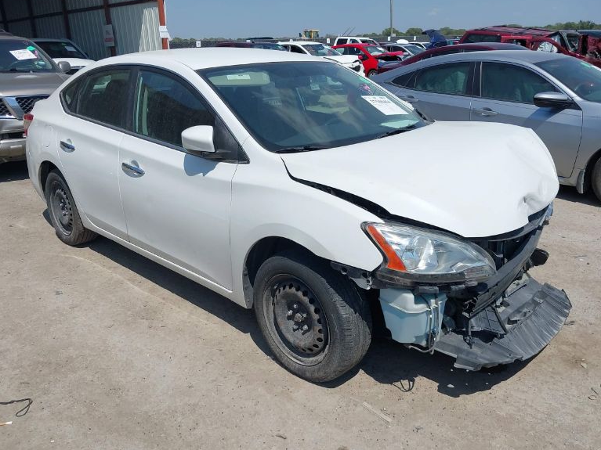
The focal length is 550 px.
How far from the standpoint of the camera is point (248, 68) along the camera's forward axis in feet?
12.4

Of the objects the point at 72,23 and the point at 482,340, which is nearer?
the point at 482,340

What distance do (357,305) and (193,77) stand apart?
6.08 ft

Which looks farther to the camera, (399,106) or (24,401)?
(399,106)

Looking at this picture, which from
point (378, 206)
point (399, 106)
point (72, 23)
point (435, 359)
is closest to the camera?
point (378, 206)

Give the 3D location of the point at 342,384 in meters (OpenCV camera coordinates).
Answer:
(0.24, 0.92, 3.17)

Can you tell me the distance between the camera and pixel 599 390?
10.0 ft

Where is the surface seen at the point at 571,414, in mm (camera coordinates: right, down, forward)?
(1420, 993, 2874)

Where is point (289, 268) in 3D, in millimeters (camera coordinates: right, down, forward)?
(-59, 236, 2968)

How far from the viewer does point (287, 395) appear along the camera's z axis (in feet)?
10.1

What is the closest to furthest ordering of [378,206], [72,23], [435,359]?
[378,206]
[435,359]
[72,23]

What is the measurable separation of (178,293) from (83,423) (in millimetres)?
1480

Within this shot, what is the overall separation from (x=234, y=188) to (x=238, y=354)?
1074mm

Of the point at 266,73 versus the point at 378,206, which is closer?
the point at 378,206

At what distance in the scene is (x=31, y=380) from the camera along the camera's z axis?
3.30m

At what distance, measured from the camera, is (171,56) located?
390 cm

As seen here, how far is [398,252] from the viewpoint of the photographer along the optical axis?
2.61 m

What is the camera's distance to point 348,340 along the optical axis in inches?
112

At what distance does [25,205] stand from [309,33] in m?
34.3

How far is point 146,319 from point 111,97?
68.5 inches

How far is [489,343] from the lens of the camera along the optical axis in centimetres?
285

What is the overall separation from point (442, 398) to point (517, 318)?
0.61m

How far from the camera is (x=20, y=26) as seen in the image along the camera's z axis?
23987 mm
